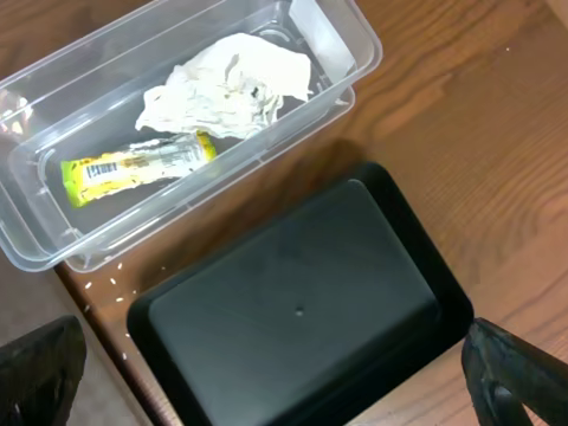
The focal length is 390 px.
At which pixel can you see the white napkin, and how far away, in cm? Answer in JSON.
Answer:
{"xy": [231, 83], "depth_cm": 36.9}

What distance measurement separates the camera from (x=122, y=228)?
0.328 m

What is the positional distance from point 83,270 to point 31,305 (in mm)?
56

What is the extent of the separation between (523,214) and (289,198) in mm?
255

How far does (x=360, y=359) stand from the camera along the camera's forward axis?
377 millimetres

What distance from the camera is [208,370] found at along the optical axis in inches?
14.01

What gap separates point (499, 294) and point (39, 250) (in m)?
0.426

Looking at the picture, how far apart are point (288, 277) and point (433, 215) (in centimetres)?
16.6

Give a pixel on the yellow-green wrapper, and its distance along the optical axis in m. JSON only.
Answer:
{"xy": [136, 167], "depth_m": 0.341}

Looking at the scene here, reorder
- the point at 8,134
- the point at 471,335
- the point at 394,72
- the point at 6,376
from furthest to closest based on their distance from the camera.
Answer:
the point at 394,72, the point at 8,134, the point at 471,335, the point at 6,376

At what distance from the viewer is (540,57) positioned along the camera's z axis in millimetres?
448

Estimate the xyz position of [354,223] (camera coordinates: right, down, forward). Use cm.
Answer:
(7.1, 1.0, 39.2)

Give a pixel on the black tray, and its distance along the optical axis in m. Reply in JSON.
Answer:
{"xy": [296, 297], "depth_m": 0.375}

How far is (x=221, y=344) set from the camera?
0.360 metres

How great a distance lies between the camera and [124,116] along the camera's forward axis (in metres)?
0.370

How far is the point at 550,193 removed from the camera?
0.428 metres

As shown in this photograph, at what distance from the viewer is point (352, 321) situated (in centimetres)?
38.0

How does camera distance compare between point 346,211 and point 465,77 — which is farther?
point 465,77

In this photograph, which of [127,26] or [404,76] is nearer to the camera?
[127,26]

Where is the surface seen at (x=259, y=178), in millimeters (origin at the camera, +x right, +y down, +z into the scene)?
(-25, -35, 385)
